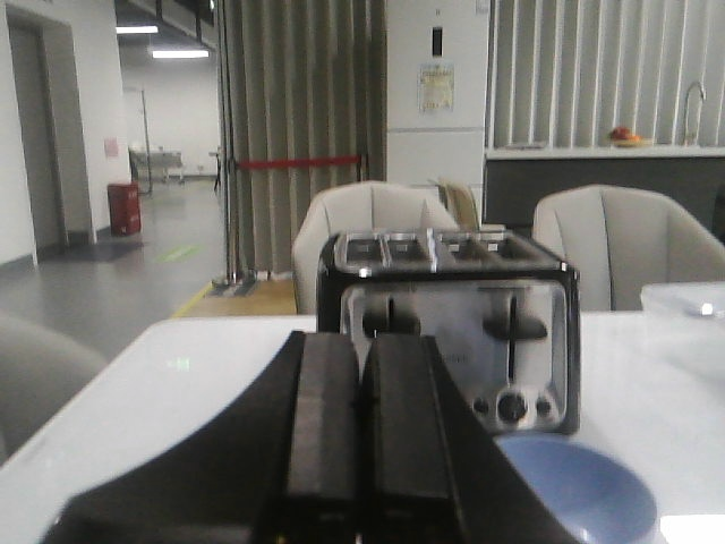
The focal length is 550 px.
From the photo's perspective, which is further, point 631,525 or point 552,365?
point 552,365

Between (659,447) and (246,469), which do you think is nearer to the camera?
(246,469)

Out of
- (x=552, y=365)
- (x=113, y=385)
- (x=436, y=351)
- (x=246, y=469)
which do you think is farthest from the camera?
(x=113, y=385)

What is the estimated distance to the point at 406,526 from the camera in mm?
70

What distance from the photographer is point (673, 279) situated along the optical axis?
139.4cm

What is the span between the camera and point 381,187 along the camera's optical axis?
167.8 centimetres

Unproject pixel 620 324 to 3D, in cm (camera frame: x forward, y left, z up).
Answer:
(89.3, -41.0, -12.4)

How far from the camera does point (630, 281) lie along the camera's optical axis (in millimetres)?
1434

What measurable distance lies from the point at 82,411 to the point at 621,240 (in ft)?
4.247

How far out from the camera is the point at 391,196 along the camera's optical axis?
165.2 centimetres

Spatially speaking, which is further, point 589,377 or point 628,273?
point 628,273

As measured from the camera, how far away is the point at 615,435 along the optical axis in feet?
1.881

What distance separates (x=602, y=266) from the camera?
4.739 ft

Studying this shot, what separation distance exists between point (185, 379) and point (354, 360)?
0.659m

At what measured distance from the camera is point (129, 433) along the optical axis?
1.914 feet

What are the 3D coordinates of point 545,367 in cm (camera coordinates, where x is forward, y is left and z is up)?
(53.2, -17.3, -11.5)

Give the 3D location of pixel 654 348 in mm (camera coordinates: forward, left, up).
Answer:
(791, -410, -143)

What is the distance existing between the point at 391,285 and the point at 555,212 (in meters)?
1.026

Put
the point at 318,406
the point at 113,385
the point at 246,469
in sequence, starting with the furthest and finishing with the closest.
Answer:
the point at 113,385, the point at 318,406, the point at 246,469

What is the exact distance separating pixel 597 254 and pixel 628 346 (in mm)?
686

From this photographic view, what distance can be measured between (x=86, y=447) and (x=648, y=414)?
589 mm

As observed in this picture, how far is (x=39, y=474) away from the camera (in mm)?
512

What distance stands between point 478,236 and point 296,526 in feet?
2.103
